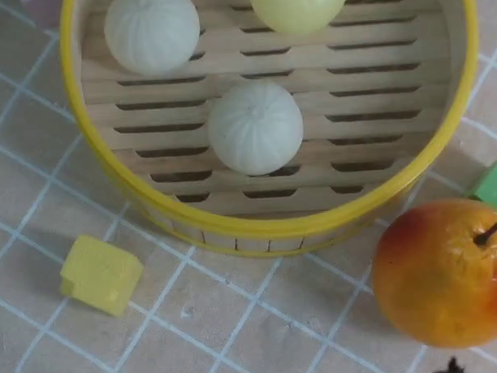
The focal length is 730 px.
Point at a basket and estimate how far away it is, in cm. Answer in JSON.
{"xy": [374, 75], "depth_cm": 41.5}
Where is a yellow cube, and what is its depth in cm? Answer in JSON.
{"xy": [100, 268], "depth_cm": 40.2}
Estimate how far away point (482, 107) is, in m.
0.450
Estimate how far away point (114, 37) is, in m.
0.393
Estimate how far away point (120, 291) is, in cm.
40.5
